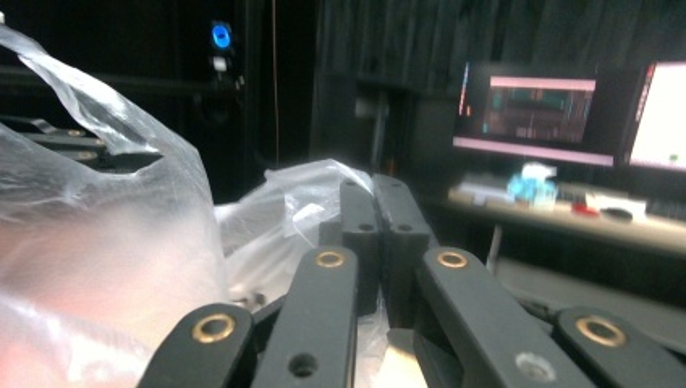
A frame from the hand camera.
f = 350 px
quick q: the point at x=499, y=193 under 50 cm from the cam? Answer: no
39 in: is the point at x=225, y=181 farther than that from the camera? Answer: yes
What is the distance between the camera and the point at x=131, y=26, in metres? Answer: 1.278 m
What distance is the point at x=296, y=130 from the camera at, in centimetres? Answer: 148.9 cm
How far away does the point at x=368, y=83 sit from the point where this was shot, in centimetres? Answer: 169.0 cm
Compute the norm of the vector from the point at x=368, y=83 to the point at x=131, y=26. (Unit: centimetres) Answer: 98.8 cm
